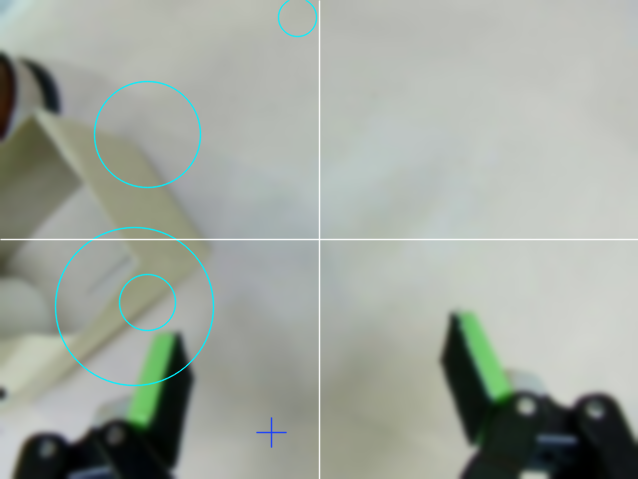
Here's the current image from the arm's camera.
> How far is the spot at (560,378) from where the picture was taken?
9.0 in
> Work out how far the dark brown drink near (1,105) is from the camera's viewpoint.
7.6 in
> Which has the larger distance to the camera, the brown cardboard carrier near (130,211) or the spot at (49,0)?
the spot at (49,0)
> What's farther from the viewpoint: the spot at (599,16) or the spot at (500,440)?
the spot at (599,16)
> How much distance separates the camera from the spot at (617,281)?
8.9 in
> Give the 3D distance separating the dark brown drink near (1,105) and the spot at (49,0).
5.1 in
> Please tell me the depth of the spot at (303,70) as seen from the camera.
9.6 in
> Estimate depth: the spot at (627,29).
8.9 in
